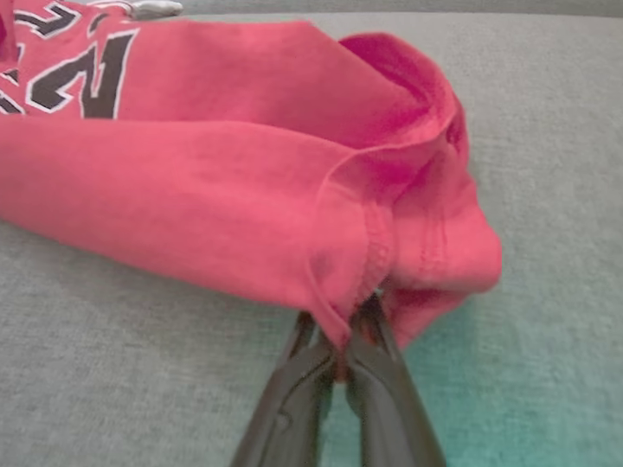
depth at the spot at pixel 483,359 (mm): 116
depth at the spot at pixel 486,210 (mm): 149
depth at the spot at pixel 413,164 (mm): 121
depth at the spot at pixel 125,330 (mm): 133
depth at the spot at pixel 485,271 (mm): 107
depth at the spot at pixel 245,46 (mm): 147
